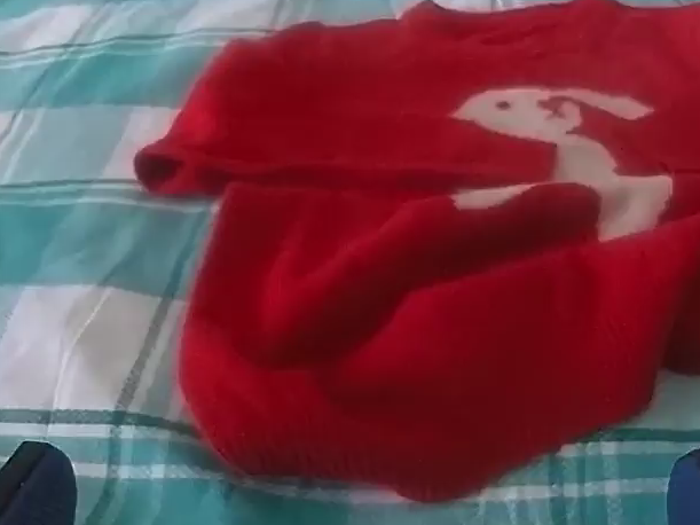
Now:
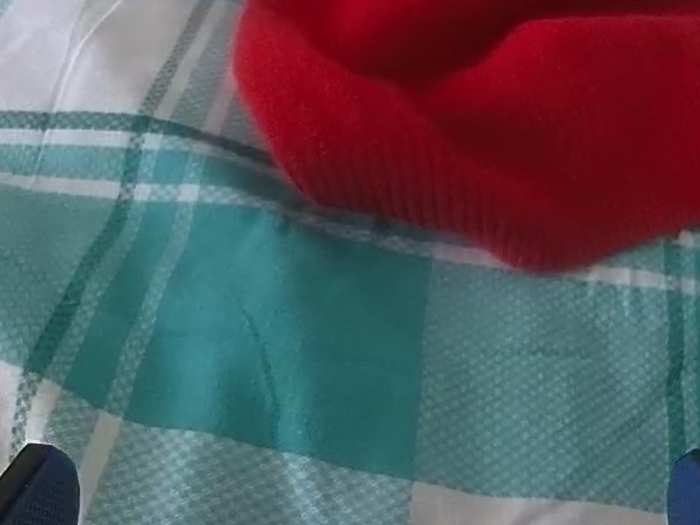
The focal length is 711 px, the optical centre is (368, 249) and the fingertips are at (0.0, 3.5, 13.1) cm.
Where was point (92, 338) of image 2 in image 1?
out of view
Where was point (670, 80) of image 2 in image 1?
[544, 316]
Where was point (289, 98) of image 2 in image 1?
[215, 399]
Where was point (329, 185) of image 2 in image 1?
[253, 463]
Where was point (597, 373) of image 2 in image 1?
out of view
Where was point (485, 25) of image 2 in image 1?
[379, 301]
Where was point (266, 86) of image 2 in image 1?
[199, 390]
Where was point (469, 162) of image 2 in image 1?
[362, 428]
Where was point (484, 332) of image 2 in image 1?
out of view
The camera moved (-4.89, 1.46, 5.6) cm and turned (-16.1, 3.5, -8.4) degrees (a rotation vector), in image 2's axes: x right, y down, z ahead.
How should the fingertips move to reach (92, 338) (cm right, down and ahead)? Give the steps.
Match in image 1: out of view, so can't triangulate
Depth by eye ≈ 17.0 cm
Right of the camera ≈ -7.0 cm
Down from the camera ≈ 2.3 cm
From the fingertips = (right, down, depth) − fingertips = (-7.0, 2.3, 17.0) − (0.0, 3.5, 13.1) = (-7.0, -1.2, 3.9) cm
Between the fingers? no
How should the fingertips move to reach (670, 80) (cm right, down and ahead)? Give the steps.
Match in image 1: (544, 316)
Lens distortion: too large to triangulate
Depth by eye ≈ 21.8 cm
Right of the camera ≈ 10.1 cm
Down from the camera ≈ -5.7 cm
From the fingertips = (right, down, depth) − fingertips = (10.1, -5.7, 21.8) − (0.0, 3.5, 13.1) = (10.1, -9.2, 8.7) cm
Between the fingers? no
